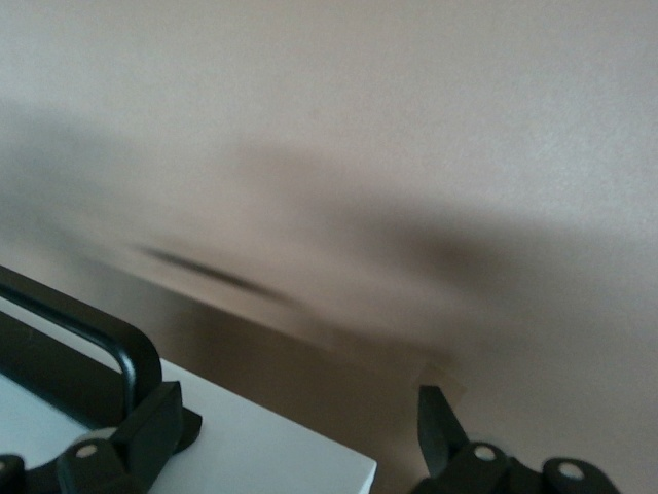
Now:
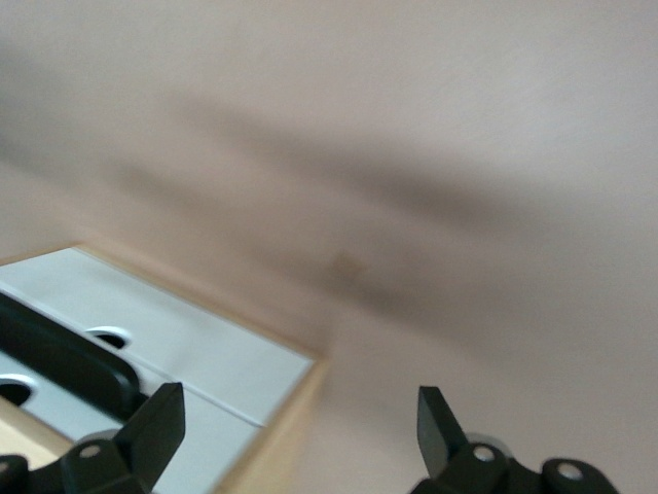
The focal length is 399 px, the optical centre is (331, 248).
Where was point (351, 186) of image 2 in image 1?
[444, 275]
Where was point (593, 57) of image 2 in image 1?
out of view
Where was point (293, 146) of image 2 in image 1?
[359, 224]
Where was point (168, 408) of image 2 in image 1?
on the gripper
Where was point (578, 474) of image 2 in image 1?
on the gripper
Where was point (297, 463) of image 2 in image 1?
out of view
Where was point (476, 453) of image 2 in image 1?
on the gripper
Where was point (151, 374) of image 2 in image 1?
out of view
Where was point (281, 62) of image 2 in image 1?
[340, 118]
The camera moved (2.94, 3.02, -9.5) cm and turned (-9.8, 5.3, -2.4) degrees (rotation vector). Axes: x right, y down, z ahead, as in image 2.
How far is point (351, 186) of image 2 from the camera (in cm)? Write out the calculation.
In image 1: (444, 275)
Lens distortion: small
Without the rotation = (444, 275) rotated by (9.8, -5.3, 2.4) degrees = (405, 211)
Parallax in x = 405 - 351 = 54 px
Pixels from centre = 405 - 331 = 74 px
Depth = (focal length * move right - pixels from centre * move ahead) / parallax = (399 * 2.94 - 74 * (-9.5)) / 54 = (1173.06 - (-703)) / 54 = 1876.06 / 54 = 34.7 cm
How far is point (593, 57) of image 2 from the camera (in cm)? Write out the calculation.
In image 1: out of view, so can't triangulate
Estimated depth ≈ 26.3 cm
